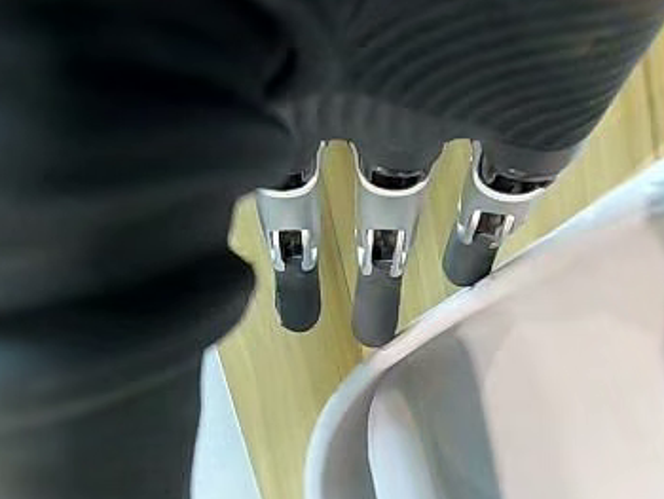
* **estimated 3D distance, pixel (598,376) to pixel (490,112):** 10 centimetres.
* **estimated 3D distance, pixel (501,80) to pixel (88,198):** 5 centimetres.
* **estimated 3D distance, pixel (556,12) to pixel (378,353):** 10 centimetres.
* **pixel (88,198) z distance from camera:** 4 centimetres.
